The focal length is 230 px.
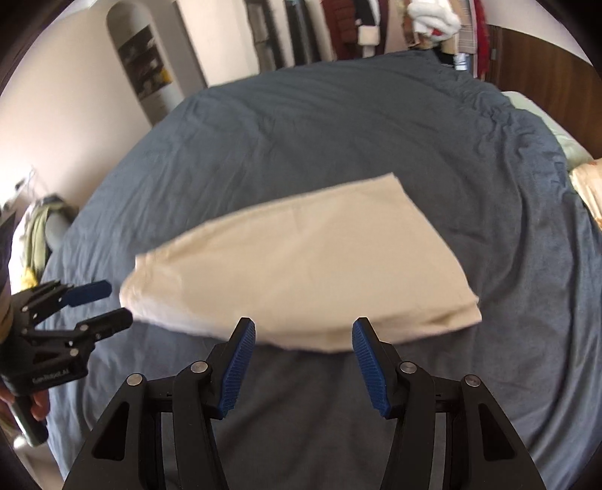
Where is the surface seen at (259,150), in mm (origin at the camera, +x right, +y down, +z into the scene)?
(-95, -229, 440)

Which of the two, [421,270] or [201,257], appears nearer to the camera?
[421,270]

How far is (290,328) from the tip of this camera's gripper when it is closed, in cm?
9.4

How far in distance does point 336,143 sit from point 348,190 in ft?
0.513

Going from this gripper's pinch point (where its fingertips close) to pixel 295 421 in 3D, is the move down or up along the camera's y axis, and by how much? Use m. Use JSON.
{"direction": "down", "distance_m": 0.110}

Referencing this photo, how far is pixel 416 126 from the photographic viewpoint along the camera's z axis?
420mm

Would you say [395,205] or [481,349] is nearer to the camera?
[481,349]

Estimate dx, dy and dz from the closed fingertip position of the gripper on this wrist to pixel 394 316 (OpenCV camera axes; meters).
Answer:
(0.085, 0.017, 0.076)

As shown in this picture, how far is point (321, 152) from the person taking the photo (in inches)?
15.67

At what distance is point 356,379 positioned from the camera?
19.3cm

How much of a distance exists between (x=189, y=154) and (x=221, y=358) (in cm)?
60.7

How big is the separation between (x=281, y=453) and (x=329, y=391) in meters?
0.077

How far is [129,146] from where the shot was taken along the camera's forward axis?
1787mm

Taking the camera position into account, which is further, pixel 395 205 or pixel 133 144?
pixel 133 144

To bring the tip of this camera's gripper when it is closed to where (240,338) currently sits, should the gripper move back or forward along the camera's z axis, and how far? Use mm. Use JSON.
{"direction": "back", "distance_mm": 32}

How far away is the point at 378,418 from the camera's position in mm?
166

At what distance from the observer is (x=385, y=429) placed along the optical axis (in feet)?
0.517

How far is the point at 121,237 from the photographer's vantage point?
1.276 ft

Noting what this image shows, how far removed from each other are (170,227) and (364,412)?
398mm

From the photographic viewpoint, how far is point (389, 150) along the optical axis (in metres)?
0.375

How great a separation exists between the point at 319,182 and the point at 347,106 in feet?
1.139

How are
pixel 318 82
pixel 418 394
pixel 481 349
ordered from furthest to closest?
pixel 318 82
pixel 481 349
pixel 418 394

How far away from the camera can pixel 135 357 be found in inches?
9.41

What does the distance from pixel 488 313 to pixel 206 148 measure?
0.659 m

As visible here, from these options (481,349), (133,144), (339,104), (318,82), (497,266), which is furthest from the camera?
(133,144)

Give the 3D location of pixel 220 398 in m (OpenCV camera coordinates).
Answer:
(-0.027, 0.045, 0.061)

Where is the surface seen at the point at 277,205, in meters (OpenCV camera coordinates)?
(-0.040, -0.077, 0.323)
